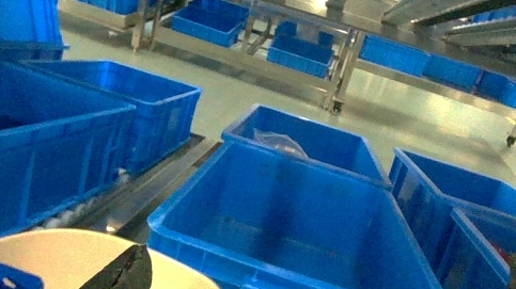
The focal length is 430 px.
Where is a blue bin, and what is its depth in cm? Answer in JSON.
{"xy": [341, 150], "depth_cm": 120.3}
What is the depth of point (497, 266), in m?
0.621
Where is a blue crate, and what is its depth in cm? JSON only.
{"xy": [308, 246], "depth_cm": 82.7}
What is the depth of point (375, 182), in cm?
80.0
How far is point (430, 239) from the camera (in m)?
0.857
